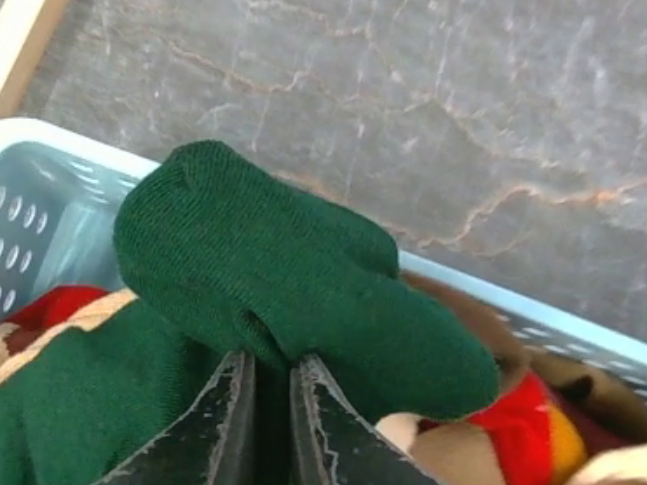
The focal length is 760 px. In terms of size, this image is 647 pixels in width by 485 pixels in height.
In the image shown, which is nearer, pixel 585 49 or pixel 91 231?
pixel 91 231

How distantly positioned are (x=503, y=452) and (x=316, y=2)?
190mm

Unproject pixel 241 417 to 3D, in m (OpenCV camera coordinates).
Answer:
(-0.013, 0.027, 0.112)

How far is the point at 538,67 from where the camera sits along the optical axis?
323 millimetres

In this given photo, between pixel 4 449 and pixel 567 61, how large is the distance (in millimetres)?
263

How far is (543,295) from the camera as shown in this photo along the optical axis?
0.313 metres

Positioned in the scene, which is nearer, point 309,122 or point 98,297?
point 98,297

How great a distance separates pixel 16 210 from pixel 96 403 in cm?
9.2

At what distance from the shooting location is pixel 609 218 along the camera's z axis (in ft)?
1.054

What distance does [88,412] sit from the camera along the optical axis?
0.546ft

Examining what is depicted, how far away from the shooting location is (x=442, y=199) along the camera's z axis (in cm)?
31.1

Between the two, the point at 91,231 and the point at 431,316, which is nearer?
the point at 431,316

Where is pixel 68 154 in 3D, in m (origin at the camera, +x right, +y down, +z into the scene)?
(-0.071, -0.024, 0.207)

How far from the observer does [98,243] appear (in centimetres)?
28.3

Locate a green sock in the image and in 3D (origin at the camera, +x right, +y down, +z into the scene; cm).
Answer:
(278, 260), at (-1.0, 0.4, 15.7)

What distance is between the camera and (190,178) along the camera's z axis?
0.154m

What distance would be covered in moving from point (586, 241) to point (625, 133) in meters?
0.050

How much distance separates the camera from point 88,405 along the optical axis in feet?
0.547
